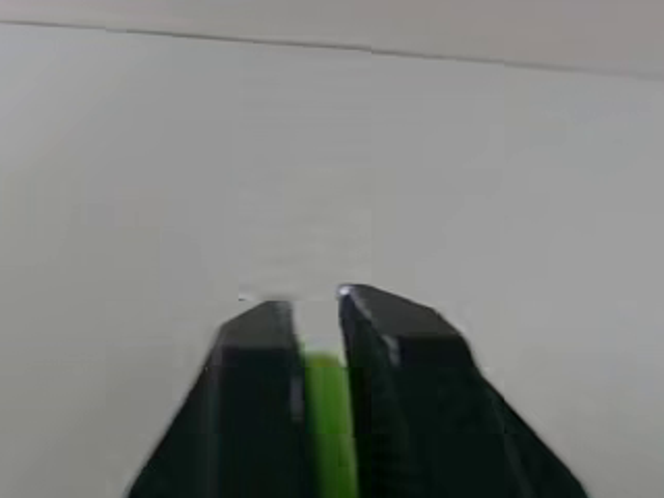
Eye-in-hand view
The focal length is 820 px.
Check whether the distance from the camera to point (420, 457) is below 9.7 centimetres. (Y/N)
Y.
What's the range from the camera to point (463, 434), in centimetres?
6.7 centimetres.
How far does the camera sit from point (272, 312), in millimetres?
83 millimetres.
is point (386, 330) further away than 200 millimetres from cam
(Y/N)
N.
